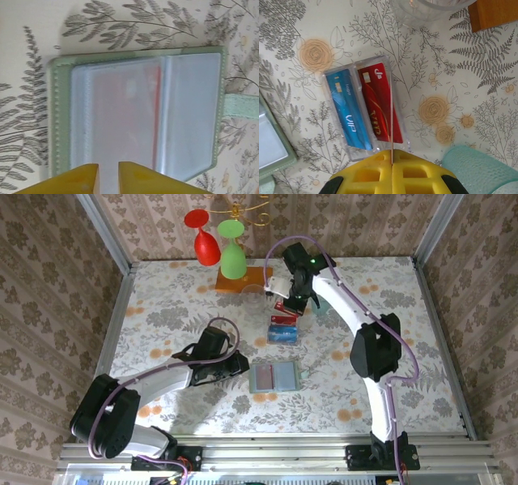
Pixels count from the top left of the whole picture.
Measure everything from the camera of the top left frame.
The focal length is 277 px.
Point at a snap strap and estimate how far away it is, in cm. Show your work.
Location: (254, 109)
Endpoints: (254, 119), (257, 95)
Apparent size = √((257 − 254)² + (119 − 95)²) = 24 px
Real size ≈ 2.1 cm
Distance = focal length × real size / apparent size = 277 × 2.1 / 24 = 24.2 cm
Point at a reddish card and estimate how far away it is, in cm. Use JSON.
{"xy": [123, 107], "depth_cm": 15.3}
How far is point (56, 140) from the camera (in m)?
0.137
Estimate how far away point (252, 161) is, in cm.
30.2
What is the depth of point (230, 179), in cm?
27.5
